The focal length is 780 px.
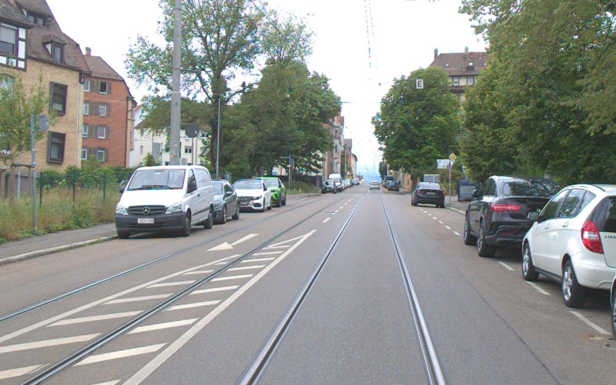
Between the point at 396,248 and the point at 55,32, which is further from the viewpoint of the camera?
the point at 55,32

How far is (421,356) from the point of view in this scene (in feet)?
22.0

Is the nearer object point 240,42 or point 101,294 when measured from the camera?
point 101,294

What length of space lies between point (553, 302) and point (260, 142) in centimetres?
6251

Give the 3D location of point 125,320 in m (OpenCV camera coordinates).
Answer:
(-1.94, 1.30, 8.41)

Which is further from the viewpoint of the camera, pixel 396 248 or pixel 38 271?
pixel 396 248

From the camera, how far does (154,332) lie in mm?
7738

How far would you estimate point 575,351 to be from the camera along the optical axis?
7232 mm

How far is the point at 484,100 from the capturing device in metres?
44.2

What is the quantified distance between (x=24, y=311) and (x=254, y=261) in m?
5.56

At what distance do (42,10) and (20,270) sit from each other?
46800mm

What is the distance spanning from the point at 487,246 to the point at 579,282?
6.00 meters

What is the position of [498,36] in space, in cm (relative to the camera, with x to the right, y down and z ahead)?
(444, -347, 1783)

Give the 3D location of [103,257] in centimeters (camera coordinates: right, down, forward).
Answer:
(-391, 119, 1513)

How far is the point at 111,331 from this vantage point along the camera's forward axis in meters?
7.85

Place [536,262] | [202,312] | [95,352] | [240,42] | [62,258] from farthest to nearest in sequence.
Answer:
[240,42], [62,258], [536,262], [202,312], [95,352]

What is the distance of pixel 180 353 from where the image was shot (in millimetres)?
6854

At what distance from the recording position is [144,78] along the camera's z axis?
75.0 m

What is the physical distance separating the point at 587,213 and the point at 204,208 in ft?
46.8

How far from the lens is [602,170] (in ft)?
85.0

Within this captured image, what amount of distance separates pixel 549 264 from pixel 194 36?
6023 cm

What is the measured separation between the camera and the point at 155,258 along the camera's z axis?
14.5 m

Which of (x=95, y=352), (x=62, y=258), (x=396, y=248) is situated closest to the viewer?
(x=95, y=352)
